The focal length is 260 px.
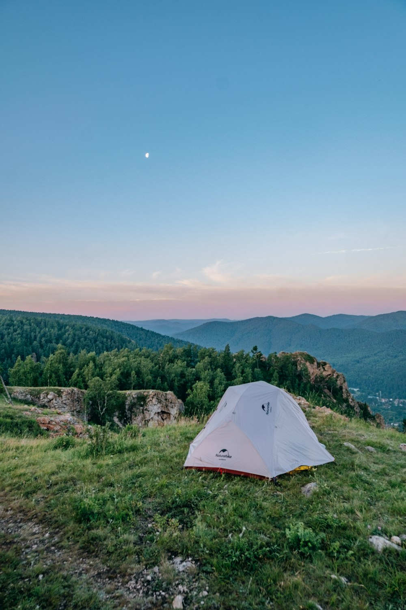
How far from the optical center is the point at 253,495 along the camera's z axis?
19.4ft

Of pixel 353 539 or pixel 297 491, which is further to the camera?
pixel 297 491

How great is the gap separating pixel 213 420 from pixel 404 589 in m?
5.52

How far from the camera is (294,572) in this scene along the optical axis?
3.84m

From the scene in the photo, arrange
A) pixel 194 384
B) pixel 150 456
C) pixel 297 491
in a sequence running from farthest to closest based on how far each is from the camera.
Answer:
pixel 194 384, pixel 150 456, pixel 297 491

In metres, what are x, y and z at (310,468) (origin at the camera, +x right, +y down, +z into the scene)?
(2.92, 4.43, 7.15)

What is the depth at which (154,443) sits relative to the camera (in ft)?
30.1

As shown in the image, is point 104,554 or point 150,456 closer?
point 104,554

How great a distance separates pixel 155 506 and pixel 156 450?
3.00m

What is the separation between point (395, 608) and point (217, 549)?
2407 millimetres

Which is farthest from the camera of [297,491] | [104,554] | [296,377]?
[296,377]

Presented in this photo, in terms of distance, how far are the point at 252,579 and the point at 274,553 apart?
1.95 feet

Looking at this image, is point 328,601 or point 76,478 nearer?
point 328,601

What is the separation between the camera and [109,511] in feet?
17.0

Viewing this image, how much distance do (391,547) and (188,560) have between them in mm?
3186

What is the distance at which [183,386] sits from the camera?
70688 mm

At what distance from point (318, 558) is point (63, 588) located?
3.67 meters

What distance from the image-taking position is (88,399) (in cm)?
4216

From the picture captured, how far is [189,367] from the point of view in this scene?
76.2 metres

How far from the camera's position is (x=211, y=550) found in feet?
14.1

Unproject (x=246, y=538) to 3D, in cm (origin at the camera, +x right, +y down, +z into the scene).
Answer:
(75, 399, 452)

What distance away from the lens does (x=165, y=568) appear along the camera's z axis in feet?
12.9

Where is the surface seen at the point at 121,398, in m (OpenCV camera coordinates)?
(-13.10, 15.00, 42.41)
